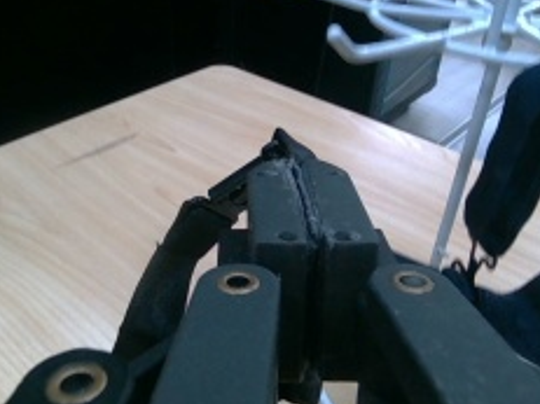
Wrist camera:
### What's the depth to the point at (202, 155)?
48.1 centimetres

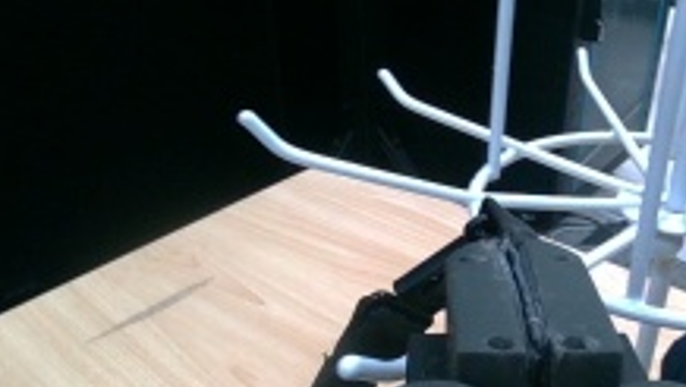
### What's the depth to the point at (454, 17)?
137.3 centimetres

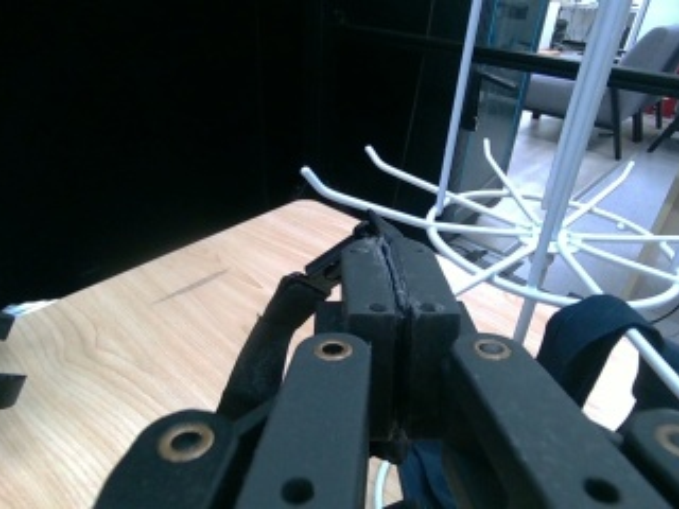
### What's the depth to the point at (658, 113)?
339.1 centimetres

